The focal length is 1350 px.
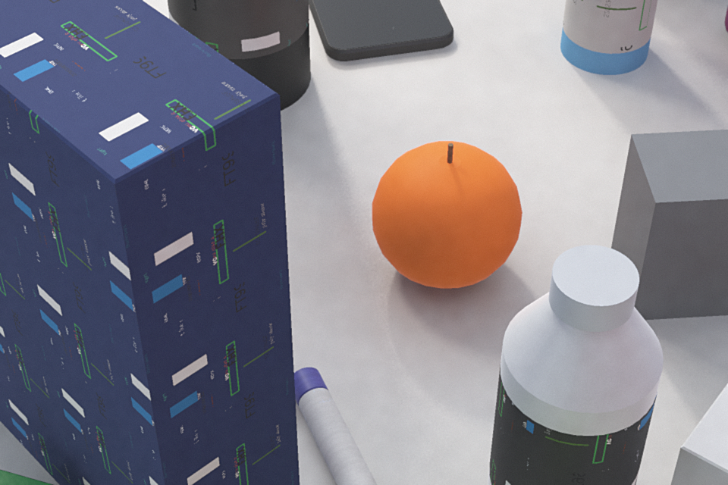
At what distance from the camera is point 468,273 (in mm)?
612

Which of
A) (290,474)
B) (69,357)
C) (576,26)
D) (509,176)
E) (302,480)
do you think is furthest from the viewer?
(576,26)

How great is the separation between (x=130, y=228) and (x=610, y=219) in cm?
35.9

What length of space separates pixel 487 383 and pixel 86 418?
194 mm

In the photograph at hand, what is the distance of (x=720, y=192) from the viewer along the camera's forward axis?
582 millimetres

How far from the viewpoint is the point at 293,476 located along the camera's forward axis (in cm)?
51.0

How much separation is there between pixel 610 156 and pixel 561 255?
0.831 ft

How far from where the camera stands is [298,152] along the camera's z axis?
71.6 cm

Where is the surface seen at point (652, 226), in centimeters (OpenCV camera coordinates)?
(12.6, -0.7, 58.6)

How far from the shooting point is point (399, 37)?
0.779 m

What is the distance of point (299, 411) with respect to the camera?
58.8 cm

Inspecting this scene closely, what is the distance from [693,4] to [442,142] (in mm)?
271

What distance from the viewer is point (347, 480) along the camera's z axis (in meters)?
0.545

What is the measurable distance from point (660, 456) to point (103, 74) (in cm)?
30.3

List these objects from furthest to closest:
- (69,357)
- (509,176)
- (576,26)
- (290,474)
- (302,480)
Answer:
(576,26) → (509,176) → (302,480) → (290,474) → (69,357)

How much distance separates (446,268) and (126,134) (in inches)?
10.21

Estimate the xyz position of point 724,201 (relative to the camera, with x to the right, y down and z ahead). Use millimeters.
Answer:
(155, -17, 580)

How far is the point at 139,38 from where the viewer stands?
0.407m

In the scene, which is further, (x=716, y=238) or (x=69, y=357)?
(x=716, y=238)

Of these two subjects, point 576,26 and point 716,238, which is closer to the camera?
point 716,238

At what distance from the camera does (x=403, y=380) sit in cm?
60.1

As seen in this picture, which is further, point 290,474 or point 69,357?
point 290,474

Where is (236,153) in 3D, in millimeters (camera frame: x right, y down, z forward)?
(-37, -26, 388)
